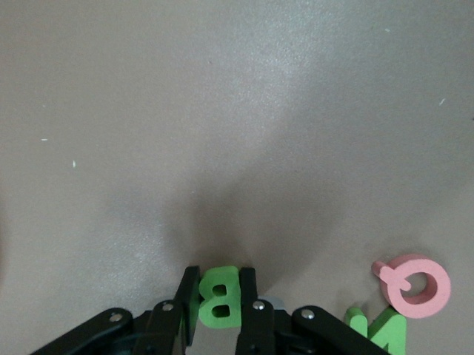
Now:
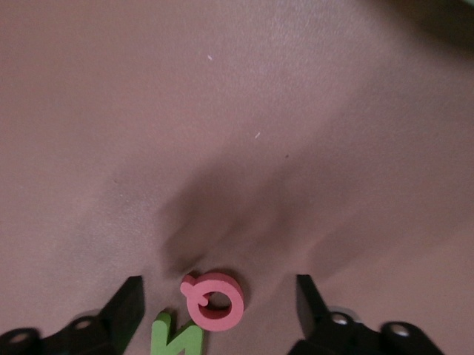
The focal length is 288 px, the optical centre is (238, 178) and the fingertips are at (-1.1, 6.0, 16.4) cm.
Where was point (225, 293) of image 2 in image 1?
[430, 273]
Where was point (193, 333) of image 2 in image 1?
[396, 324]
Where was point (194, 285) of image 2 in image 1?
[394, 268]
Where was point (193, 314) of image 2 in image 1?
[395, 302]
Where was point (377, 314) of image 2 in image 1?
out of view
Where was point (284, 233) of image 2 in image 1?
out of view
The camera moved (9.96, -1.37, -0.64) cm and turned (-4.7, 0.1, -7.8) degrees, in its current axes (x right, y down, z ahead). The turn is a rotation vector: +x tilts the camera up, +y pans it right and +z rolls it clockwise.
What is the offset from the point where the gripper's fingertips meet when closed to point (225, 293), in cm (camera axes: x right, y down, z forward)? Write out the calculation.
In image 1: (430, 273)
Lens distortion: small
Without the rotation = (430, 273) rotated by (4.7, -0.1, 7.8) degrees = (412, 272)
Disparity in x = 412 − 225 = 187 px
Pixels from centre = 412 − 238 = 174 px
Depth = (focal length × move right − pixels from centre × move ahead) / disparity = (288 × 9.96 − 174 × (-0.64)) / 187 = (2868.48 − (-111.36)) / 187 = 2979.84 / 187 = 15.9 cm
Right of the camera = (x − centre x) × depth / focal length = (225 − 238) × 15.9 / 288 = -0.7 cm
Down from the camera = (y − centre y) × depth / focal length = (293 − 178) × 15.9 / 288 = 6.3 cm
From the fingertips = (right, down, depth) − fingertips = (-0.7, 6.3, 15.9) − (-1.1, 6.0, 16.4) = (0.4, 0.3, -0.5) cm
Between the fingers? yes
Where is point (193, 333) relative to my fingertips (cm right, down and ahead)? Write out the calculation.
In image 1: (396, 324)
Lens distortion: small
Without the rotation = (396, 324) rotated by (4.7, -0.1, 7.8) degrees = (370, 314)
Disparity in x = 370 − 193 = 177 px
Pixels from centre = 370 − 238 = 132 px
Depth = (focal length × move right − pixels from centre × move ahead) / disparity = (288 × 9.96 − 132 × (-0.64)) / 177 = (2868.48 − (-84.48)) / 177 = 2952.96 / 177 = 16.7 cm
Right of the camera = (x − centre x) × depth / focal length = (193 − 238) × 16.7 / 288 = -2.6 cm
Down from the camera = (y − centre y) × depth / focal length = (333 − 178) × 16.7 / 288 = 9.0 cm
From the fingertips = (right, down, depth) − fingertips = (-2.6, 9.0, 16.7) − (-1.1, 6.0, 16.4) = (-1.5, 3.0, 0.3) cm
Between the fingers? no
